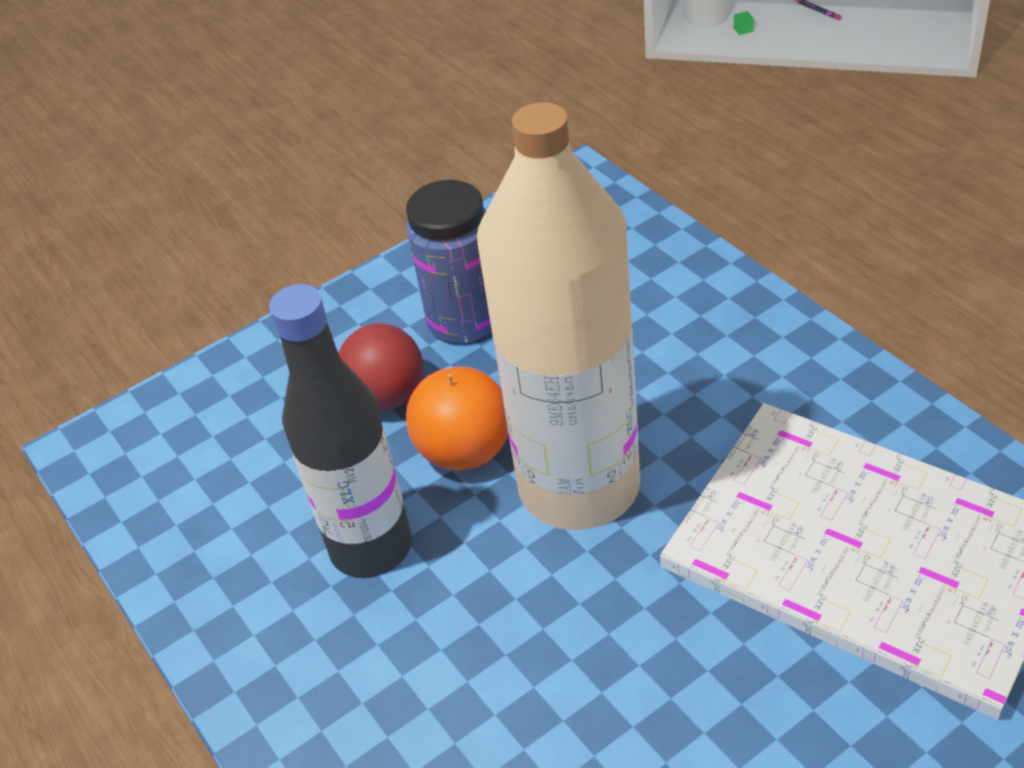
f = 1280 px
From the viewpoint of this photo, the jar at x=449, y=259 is 96.0 centimetres away.
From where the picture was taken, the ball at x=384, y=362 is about 94.0 centimetres away.
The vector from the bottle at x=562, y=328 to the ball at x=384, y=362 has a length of 22.8 centimetres.
